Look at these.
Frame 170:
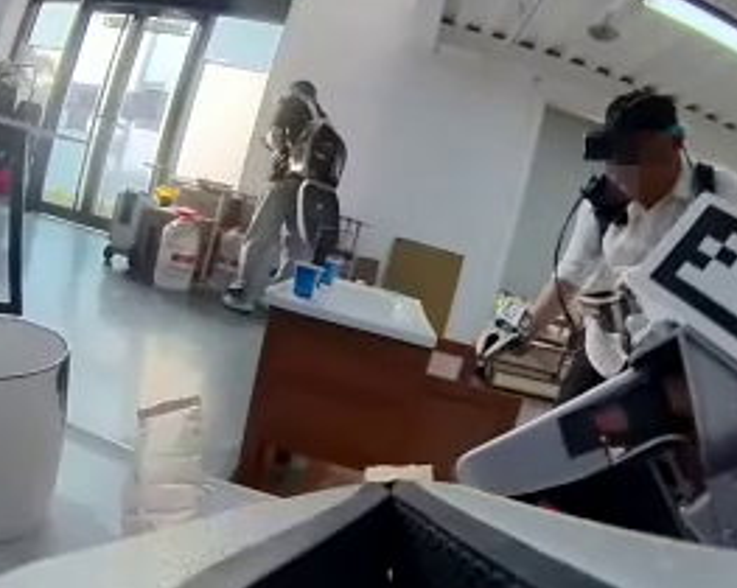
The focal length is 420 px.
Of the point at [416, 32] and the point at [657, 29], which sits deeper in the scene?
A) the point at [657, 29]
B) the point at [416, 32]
B
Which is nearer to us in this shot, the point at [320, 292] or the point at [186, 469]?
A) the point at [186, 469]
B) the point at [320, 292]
A
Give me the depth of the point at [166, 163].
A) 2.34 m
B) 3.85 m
B
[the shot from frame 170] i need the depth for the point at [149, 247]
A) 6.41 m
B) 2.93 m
B
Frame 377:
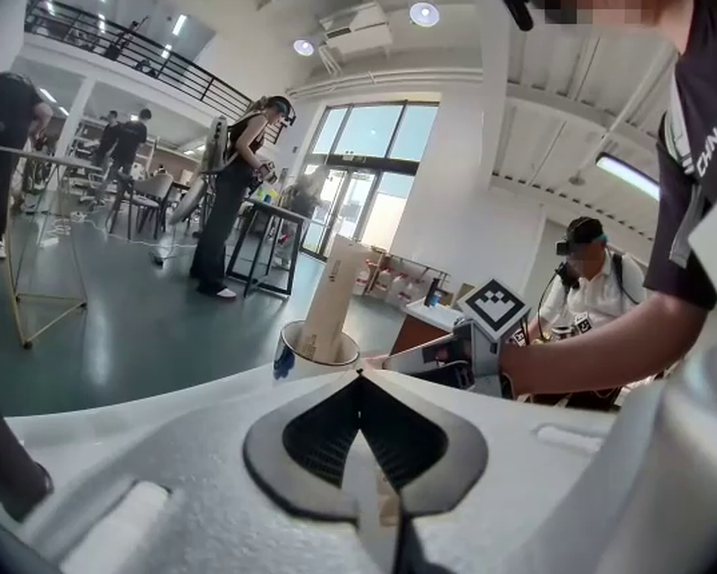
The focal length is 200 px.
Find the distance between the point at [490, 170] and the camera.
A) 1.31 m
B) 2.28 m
B
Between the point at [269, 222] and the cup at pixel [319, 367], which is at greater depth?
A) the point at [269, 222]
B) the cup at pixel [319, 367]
A
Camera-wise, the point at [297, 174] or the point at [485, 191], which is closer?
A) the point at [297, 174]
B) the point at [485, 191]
B
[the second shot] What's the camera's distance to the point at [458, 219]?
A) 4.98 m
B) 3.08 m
B
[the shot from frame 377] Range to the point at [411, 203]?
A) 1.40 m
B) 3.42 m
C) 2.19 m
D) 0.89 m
B
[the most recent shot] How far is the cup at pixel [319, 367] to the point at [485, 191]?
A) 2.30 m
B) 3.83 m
B
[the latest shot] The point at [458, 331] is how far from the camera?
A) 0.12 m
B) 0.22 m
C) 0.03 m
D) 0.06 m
B
